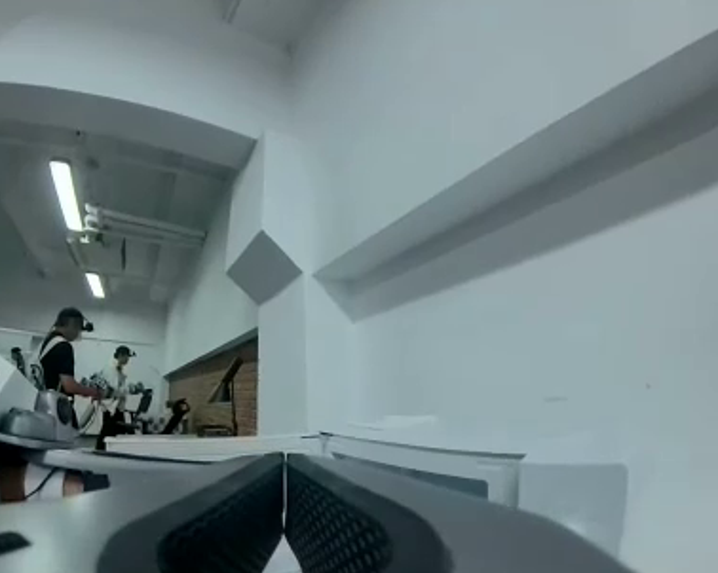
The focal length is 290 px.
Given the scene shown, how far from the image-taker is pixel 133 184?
2452 millimetres

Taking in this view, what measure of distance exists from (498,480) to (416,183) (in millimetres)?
619

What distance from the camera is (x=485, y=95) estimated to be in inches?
22.56

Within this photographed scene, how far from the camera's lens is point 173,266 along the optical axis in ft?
12.887

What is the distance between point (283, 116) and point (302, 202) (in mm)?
618

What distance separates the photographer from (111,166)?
2114 mm

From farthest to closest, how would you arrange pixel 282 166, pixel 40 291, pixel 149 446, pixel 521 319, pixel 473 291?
pixel 40 291 > pixel 282 166 > pixel 473 291 > pixel 521 319 > pixel 149 446

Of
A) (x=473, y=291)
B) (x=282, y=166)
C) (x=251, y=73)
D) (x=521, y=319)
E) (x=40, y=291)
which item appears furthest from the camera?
(x=40, y=291)

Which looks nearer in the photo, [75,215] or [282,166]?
[282,166]

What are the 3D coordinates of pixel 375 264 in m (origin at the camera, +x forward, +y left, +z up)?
(0.965, -0.054, 0.073)

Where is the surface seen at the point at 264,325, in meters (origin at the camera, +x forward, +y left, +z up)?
(1.155, 0.395, -0.163)

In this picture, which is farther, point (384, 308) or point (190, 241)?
point (190, 241)

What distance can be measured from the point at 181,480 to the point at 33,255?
6425mm

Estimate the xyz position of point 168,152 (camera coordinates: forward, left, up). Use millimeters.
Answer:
(2169, 1686, 1301)

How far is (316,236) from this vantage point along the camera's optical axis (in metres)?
1.001

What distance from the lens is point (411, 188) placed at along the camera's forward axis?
0.701 meters

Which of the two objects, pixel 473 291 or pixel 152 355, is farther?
pixel 152 355

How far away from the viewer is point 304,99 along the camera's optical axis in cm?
129.6

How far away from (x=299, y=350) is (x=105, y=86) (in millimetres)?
1302

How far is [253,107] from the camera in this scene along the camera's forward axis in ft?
4.006

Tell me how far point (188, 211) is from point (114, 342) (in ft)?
10.976

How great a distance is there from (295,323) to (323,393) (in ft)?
0.850

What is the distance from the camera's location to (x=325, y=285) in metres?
1.002
